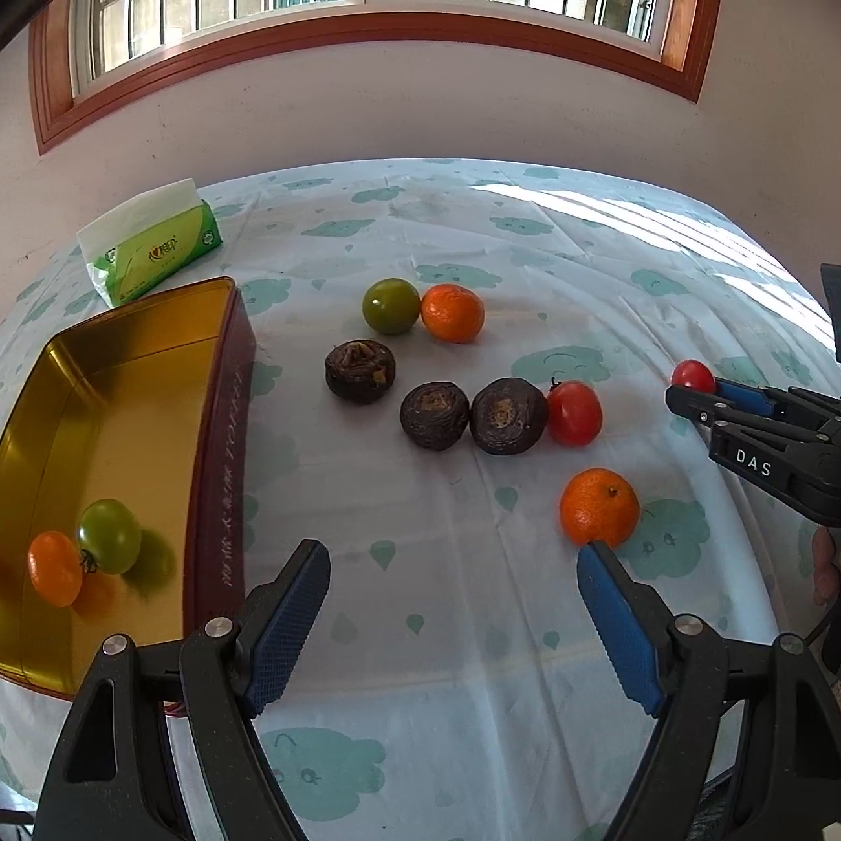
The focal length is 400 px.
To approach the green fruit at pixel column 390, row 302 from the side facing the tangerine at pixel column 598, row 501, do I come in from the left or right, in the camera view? right
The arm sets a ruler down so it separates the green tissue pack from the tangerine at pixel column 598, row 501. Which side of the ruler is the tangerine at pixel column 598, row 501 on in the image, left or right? right
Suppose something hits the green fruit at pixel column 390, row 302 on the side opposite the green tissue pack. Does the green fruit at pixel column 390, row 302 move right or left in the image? left
